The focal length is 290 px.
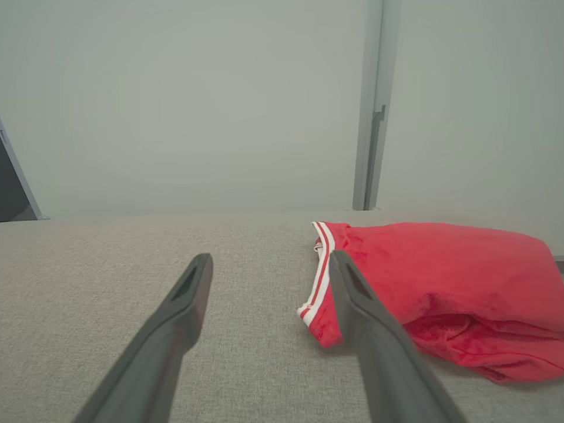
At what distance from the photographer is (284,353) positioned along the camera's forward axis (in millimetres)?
241

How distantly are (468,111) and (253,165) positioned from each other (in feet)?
1.727

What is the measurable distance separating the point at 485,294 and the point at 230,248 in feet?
0.880

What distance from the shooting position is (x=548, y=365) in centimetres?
21.0

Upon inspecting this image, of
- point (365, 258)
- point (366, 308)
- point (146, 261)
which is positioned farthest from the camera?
point (146, 261)

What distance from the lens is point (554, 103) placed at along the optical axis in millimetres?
686

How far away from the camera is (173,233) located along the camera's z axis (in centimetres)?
42.1

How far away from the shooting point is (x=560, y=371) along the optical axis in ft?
0.687

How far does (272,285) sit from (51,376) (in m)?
0.210

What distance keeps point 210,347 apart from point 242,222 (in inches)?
8.76

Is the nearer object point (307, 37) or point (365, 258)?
point (365, 258)

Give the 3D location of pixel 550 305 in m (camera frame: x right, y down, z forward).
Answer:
(0.205, 0.072, 0.224)

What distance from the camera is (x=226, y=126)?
695 mm

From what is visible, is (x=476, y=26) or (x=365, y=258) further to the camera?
(x=476, y=26)

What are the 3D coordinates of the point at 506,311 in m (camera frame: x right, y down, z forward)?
(0.166, 0.074, 0.218)

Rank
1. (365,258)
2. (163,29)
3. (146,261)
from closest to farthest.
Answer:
(365,258) < (146,261) < (163,29)

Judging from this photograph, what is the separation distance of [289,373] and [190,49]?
2.133 ft

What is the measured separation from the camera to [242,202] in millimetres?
789

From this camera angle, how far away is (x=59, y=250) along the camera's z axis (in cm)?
40.6

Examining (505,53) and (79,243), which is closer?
(79,243)

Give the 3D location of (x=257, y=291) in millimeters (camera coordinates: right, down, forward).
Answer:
(-26, 84, 303)

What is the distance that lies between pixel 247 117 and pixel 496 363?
0.628m

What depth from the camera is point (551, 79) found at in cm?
66.3
